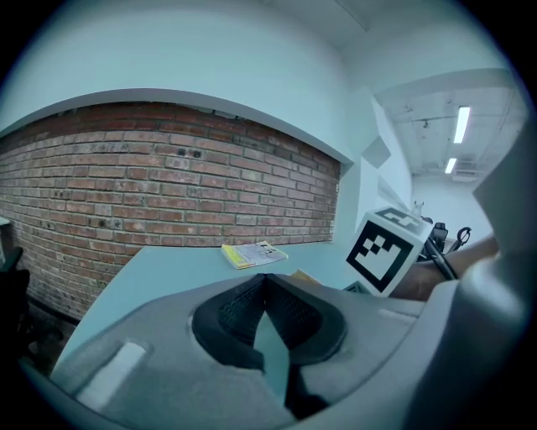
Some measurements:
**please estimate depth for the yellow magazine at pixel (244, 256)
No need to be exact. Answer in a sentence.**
Measured from the camera, the yellow magazine at pixel (244, 256) is 51 cm away.

